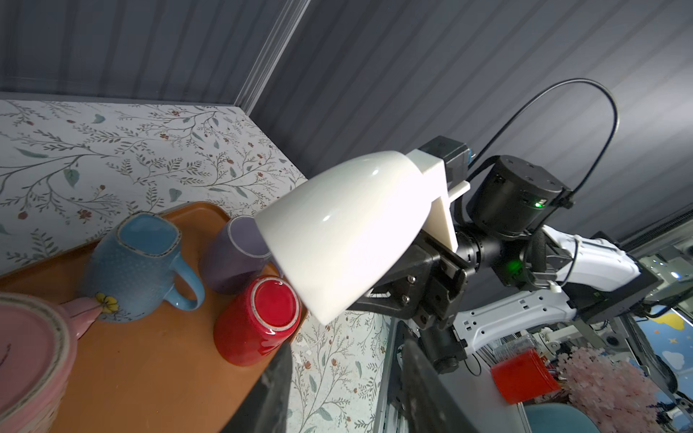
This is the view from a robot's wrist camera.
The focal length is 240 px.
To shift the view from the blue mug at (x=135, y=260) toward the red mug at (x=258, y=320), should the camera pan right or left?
right
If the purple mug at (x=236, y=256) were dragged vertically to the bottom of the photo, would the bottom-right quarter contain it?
no
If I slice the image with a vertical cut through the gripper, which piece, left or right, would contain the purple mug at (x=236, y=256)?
left
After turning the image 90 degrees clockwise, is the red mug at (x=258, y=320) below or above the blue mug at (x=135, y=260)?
below
